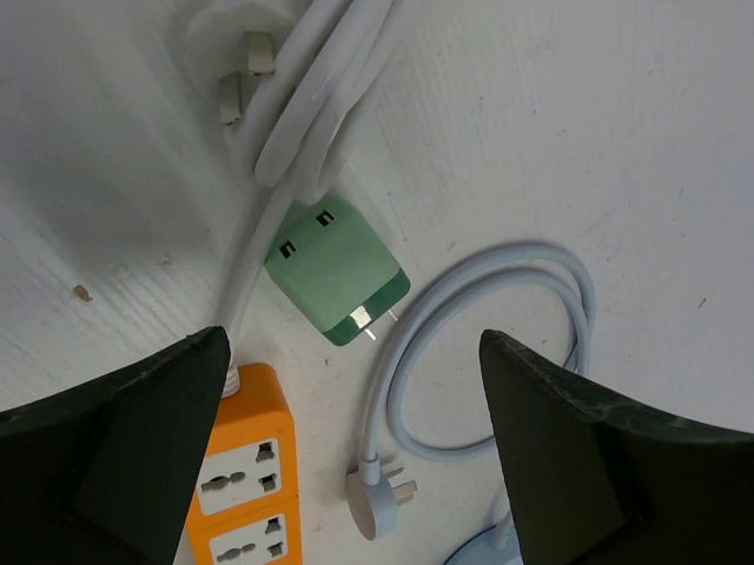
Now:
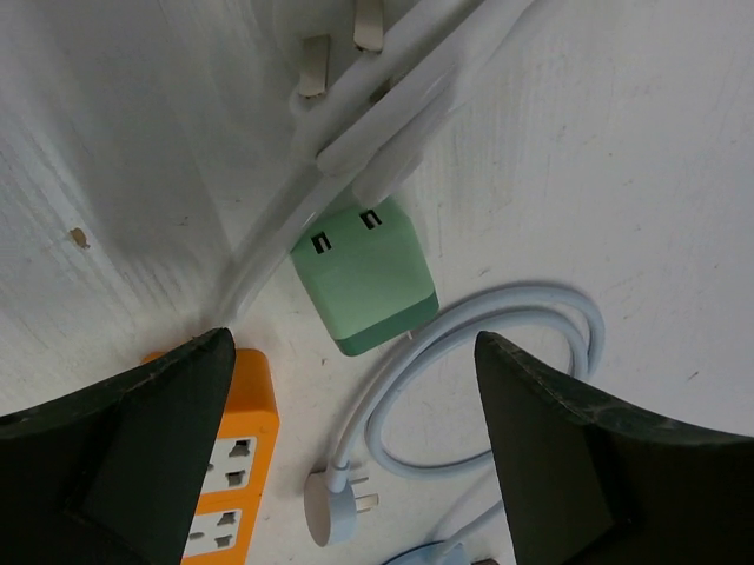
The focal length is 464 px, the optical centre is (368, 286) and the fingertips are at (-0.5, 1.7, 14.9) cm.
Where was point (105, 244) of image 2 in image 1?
[105, 293]
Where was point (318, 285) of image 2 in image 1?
[292, 285]
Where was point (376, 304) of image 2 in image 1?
[349, 291]
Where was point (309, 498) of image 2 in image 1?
[352, 499]
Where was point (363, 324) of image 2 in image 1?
[343, 312]
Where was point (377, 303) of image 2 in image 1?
[350, 290]
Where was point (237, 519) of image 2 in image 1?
[282, 525]
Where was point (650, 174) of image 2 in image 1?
[581, 120]
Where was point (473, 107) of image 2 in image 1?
[390, 100]
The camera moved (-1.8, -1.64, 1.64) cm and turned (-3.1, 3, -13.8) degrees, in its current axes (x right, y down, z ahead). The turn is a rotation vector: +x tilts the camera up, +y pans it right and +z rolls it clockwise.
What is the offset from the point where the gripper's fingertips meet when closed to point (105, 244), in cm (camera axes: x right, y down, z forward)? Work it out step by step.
Match in image 1: (105, 293)
Lens distortion: small
Without the rotation = (105, 293) rotated by (3.1, -3, 13.8) degrees = (80, 200)
Disparity in y = 200 - 244 = -44 px
Pixels from centre = 200 - 286 = -86 px
Depth = (focal length * move down - pixels from centre * move ahead) / disparity = (464 * (-1.64) - (-86) * 1.64) / (-44) = (-760.96 - (-141.04)) / (-44) = -619.92 / (-44) = 14.1 cm
Right of the camera = (x - centre x) * depth / focal length = (105 - 368) * 14.1 / 464 = -8.0 cm
Down from the camera = (y - centre y) * depth / focal length = (244 - 286) * 14.1 / 464 = -1.3 cm
From the fingertips = (right, down, depth) - fingertips = (-8.0, -1.3, 14.1) - (-0.5, 1.7, 14.9) = (-7.5, -3.0, -0.8) cm
Would the fingertips close on that exact spot? no
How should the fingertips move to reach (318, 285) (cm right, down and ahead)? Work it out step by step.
Match in image 1: (292, 285)
Lens distortion: small
Without the rotation = (292, 285) rotated by (3.1, -3, 13.8) degrees = (272, 239)
Disparity in x = 272 - 318 = -46 px
Pixels from centre = 272 - 368 = -96 px
Depth = (focal length * move right - pixels from centre * move ahead) / disparity = (464 * (-1.8) - (-96) * 1.64) / (-46) = (-835.2 - (-157.44)) / (-46) = -677.76 / (-46) = 14.7 cm
Right of the camera = (x - centre x) * depth / focal length = (318 - 368) * 14.7 / 464 = -1.6 cm
Down from the camera = (y - centre y) * depth / focal length = (285 - 286) * 14.7 / 464 = 0.0 cm
From the fingertips = (right, down, depth) - fingertips = (-1.6, 0.0, 14.7) - (-0.5, 1.7, 14.9) = (-1.1, -1.7, -0.2) cm
Would the fingertips close on that exact spot? maybe
